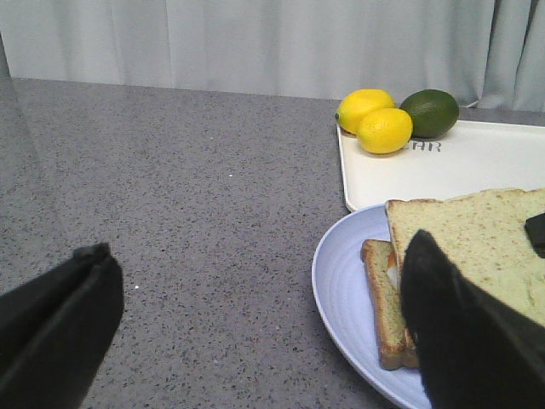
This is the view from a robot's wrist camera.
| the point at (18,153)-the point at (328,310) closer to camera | The point at (328,310) |
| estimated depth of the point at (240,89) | 732 mm |
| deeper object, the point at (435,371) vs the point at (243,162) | The point at (243,162) |
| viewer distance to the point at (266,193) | 469 mm |
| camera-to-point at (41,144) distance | 547 mm |
